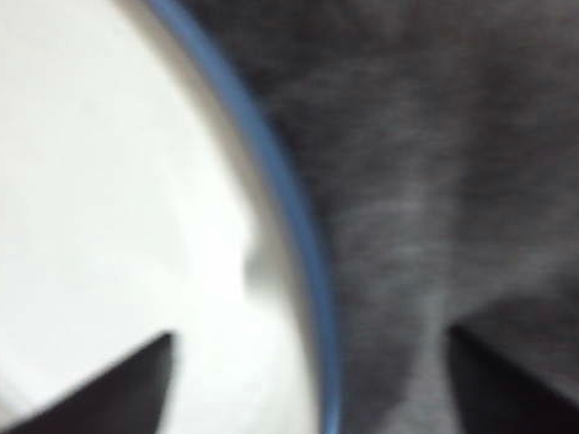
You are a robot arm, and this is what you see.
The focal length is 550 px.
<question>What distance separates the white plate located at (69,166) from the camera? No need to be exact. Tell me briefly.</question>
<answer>From the viewpoint of this photo, the white plate located at (69,166) is 15 centimeters away.</answer>
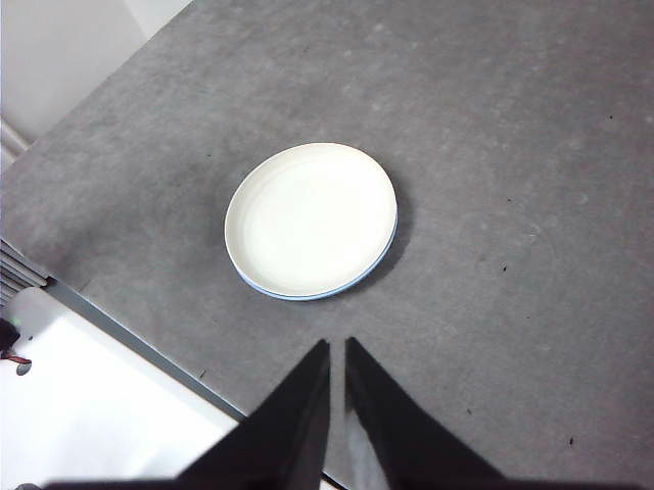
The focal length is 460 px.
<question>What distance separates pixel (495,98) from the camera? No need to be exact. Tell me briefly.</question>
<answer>From the viewpoint of this photo, pixel (495,98) is 60 centimeters away.</answer>
